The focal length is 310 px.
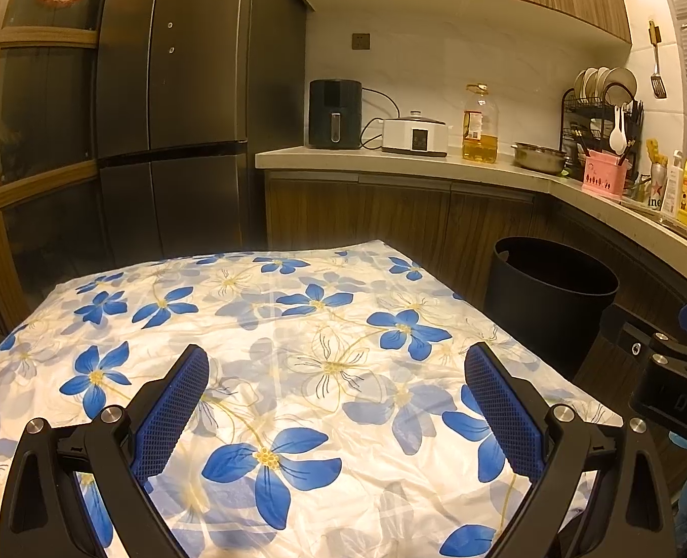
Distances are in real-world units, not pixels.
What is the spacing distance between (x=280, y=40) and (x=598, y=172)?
1.239m

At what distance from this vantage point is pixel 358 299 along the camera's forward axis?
0.433 m

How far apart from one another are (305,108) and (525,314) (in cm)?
138.9

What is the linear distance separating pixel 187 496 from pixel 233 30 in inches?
40.58

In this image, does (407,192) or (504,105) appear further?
(504,105)

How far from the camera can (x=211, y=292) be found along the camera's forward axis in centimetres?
42.6

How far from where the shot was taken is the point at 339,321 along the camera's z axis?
0.378 metres

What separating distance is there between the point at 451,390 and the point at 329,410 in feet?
0.395

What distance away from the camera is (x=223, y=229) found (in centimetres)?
95.1

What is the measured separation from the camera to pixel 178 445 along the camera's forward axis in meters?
0.201

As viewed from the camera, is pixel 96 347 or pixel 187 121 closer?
pixel 96 347

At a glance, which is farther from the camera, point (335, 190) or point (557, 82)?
point (557, 82)

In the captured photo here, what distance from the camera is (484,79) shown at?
3.801ft

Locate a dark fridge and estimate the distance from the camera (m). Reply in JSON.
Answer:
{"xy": [176, 109], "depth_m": 0.786}

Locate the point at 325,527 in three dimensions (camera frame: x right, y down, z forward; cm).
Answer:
(-1.1, 17.1, 16.5)

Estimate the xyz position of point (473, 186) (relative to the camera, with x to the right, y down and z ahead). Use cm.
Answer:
(41.0, -28.6, 89.6)

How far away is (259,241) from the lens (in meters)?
1.080

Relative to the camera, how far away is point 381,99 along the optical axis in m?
1.279
